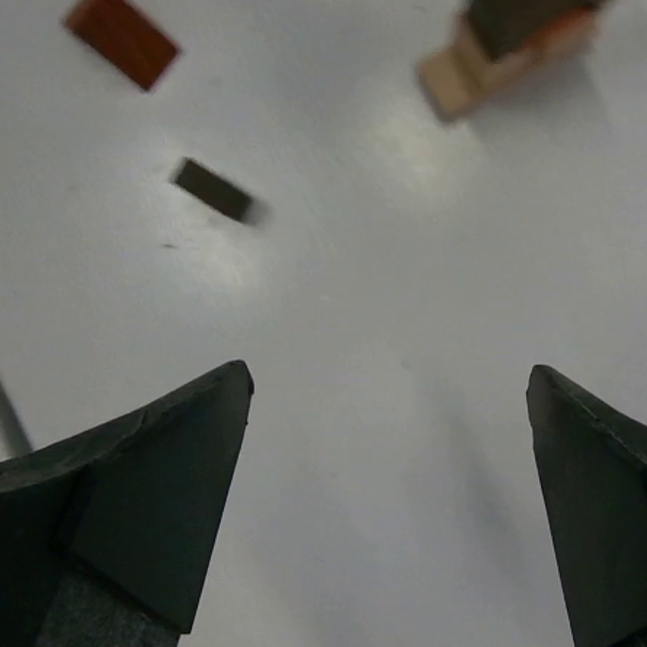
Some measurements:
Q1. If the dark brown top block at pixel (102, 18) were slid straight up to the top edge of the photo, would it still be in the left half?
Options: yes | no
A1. yes

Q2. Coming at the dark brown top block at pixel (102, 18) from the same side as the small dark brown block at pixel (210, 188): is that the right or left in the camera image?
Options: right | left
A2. right

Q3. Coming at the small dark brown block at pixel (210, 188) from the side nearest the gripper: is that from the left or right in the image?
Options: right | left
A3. right

